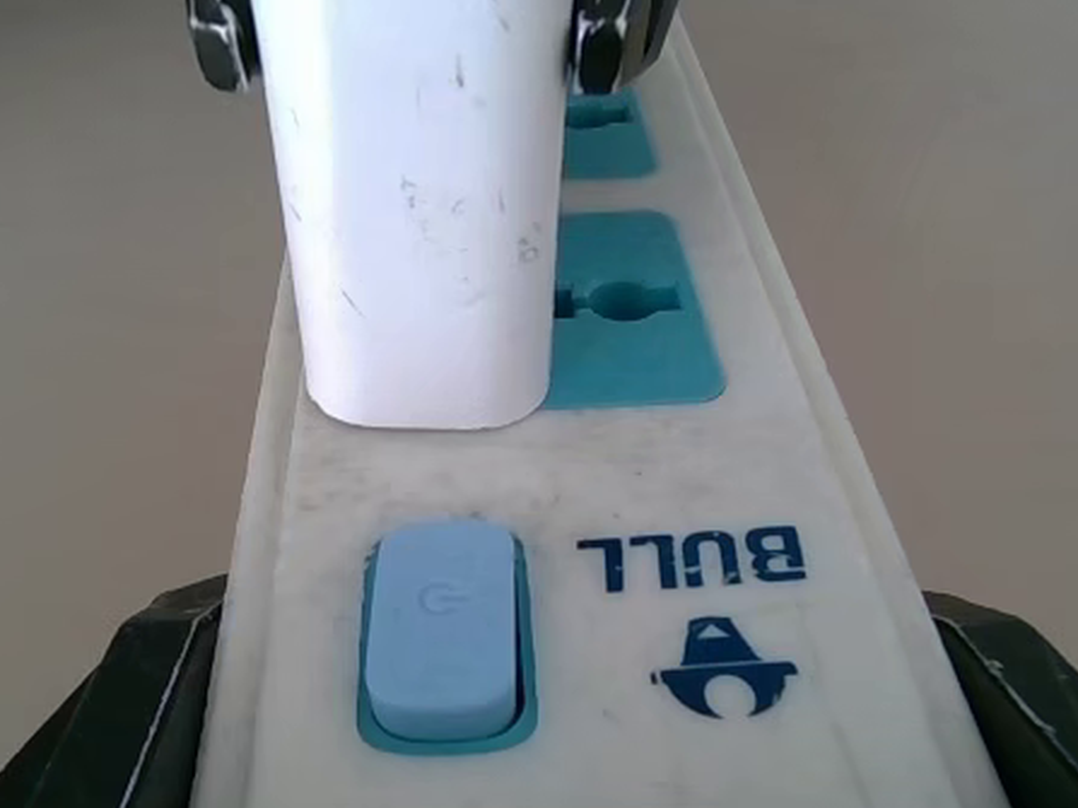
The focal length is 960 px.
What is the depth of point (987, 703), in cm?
7.1
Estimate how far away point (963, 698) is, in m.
0.07
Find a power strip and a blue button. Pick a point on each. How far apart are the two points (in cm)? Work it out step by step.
Power strip: at (753, 782), depth: about 6.4 cm
Blue button: at (442, 654), depth: about 6.7 cm
Gap across the image: about 2.3 cm
Depth gap = 6.7 - 6.4 = 0.3 cm
Total distance = sqrt(gap across the image^2 + depth gap^2) = sqrt(2.3^2 + 0.3^2) = 2.3 cm
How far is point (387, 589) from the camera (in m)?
0.07
